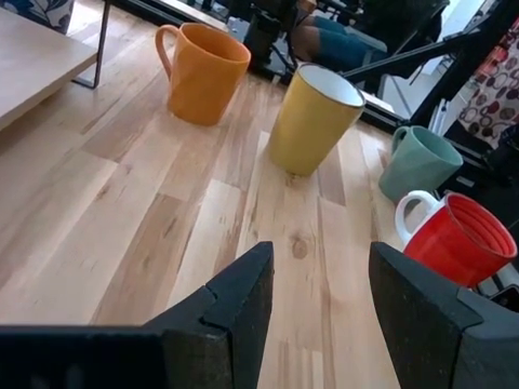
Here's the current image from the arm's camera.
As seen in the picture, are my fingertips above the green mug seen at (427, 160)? no
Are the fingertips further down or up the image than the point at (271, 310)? up
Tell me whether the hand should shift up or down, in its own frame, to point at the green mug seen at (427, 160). down
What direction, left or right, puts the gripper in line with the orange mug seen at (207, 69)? left
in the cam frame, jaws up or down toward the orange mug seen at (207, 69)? up
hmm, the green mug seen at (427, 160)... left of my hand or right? right
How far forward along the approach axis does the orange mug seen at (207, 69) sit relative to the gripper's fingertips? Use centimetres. 33 centimetres
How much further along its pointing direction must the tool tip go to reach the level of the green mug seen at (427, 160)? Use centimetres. 37 centimetres
